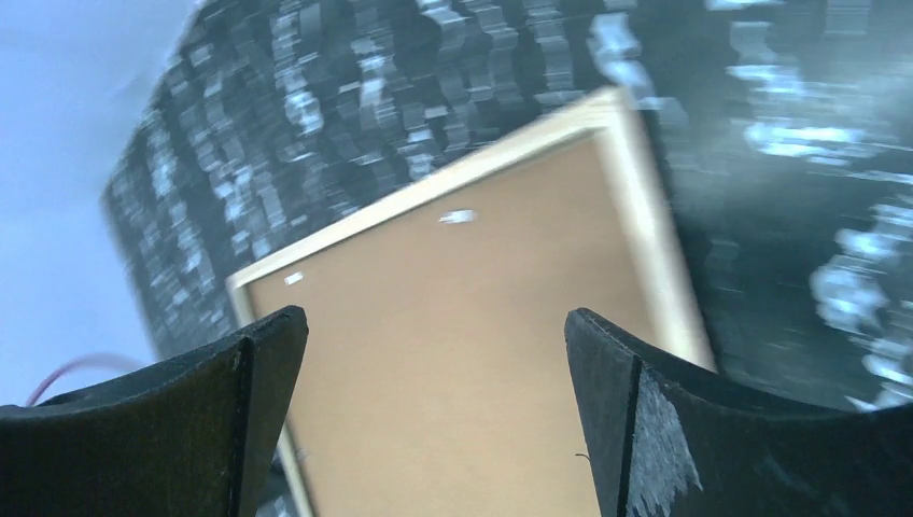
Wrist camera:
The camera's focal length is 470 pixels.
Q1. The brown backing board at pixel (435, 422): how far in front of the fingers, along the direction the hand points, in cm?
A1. About 5.4 centimetres

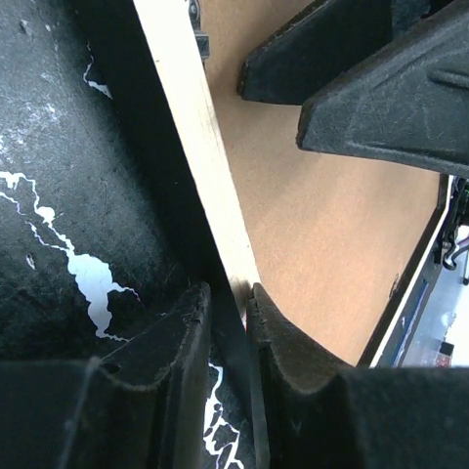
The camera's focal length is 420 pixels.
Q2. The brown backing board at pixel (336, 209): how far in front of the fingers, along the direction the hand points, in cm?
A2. About 7.4 centimetres

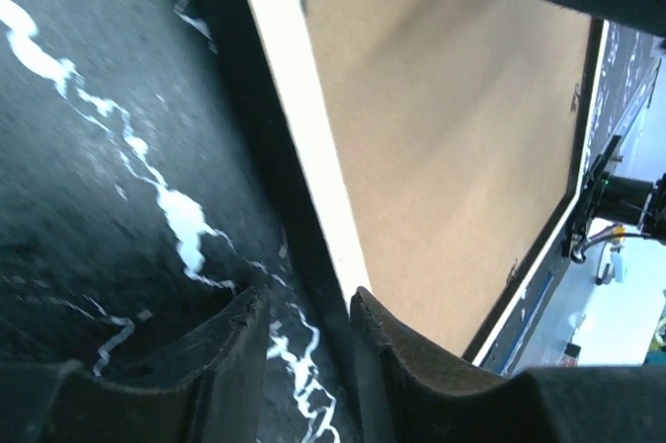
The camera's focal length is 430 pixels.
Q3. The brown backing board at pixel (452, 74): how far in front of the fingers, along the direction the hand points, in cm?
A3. About 10.6 centimetres

